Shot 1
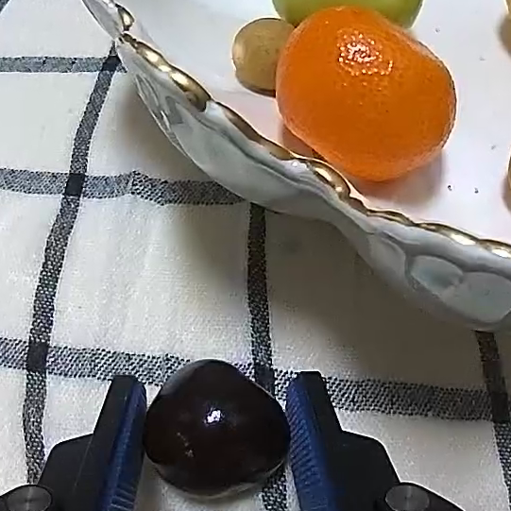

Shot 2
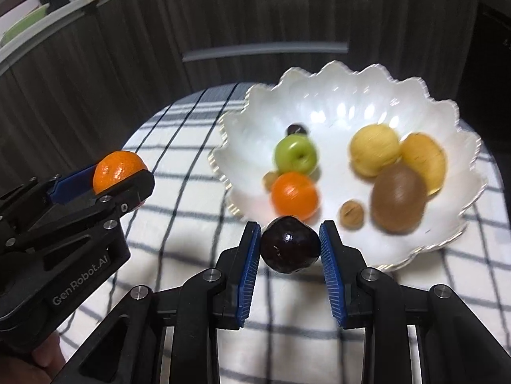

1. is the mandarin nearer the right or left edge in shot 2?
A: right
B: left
B
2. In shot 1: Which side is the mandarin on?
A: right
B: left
A
